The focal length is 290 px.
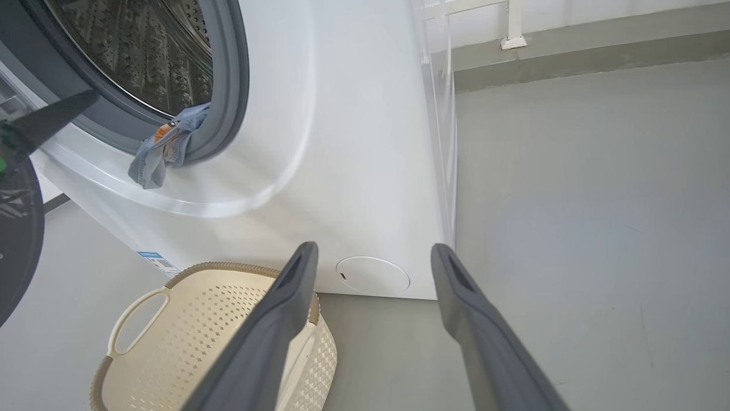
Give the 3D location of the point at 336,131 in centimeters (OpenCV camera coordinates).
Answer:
(-2.4, -6.2, 23.8)

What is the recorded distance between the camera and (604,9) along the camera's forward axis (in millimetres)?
768

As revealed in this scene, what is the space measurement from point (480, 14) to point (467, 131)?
41.1 centimetres

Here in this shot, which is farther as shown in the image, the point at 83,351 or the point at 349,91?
the point at 83,351

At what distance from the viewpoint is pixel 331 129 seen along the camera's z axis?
237mm

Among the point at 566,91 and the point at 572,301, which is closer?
the point at 572,301

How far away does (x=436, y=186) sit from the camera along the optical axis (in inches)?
10.28

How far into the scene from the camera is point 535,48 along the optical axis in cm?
78.0

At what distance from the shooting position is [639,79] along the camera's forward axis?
0.656 m

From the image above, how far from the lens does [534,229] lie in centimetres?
47.0

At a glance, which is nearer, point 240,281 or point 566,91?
point 240,281

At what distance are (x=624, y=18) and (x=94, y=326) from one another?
1568 millimetres

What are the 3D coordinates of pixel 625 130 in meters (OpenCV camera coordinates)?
(0.532, -0.153, 0.559)

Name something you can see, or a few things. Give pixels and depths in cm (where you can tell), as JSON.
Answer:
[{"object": "white washing machine", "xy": [342, 140], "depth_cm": 24.3}, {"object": "cream basket", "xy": [224, 267], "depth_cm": 42.7}, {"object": "round filter cap", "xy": [372, 276], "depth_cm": 39.8}, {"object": "glossy black curve", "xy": [15, 239]}, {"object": "blue sticker", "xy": [157, 262], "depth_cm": 53.3}]

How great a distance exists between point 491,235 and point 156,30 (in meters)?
0.739

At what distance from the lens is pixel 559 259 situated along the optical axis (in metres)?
0.421

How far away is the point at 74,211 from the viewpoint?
1061mm

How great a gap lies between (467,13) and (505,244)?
2.447 feet
